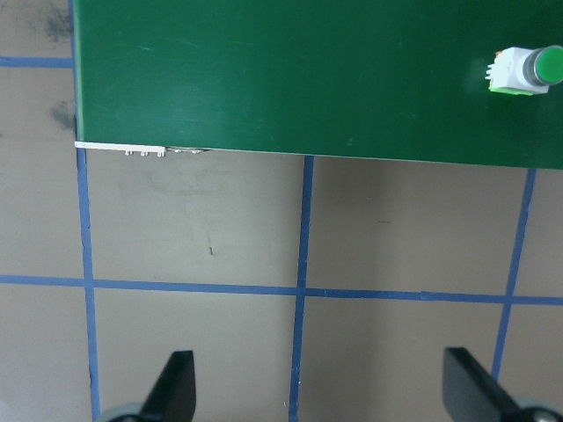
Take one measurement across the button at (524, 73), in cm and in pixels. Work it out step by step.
Real size ≈ 3.6 cm
Edge pixels: (523, 48), (525, 94)
Apparent size = √((525 - 523)² + (94 - 48)²) = 46 px
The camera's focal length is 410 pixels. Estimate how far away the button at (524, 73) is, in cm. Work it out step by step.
Distance = focal length × real size / apparent size = 410 × 3.6 / 46 = 32.1 cm
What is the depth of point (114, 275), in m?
0.458
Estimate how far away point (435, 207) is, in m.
0.446
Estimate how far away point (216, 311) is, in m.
0.468
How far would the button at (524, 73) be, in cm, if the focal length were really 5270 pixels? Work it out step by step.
Distance = focal length × real size / apparent size = 5270 × 3.6 / 46 = 412.4 cm
